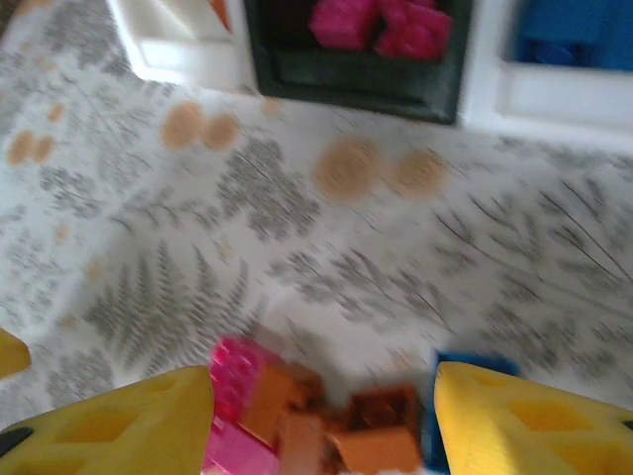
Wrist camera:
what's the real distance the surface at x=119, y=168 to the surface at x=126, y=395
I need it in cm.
28.4
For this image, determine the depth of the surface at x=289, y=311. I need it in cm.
22.0
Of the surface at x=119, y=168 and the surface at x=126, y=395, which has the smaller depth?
surface at x=126, y=395
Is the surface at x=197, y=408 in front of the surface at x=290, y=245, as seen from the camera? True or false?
True.
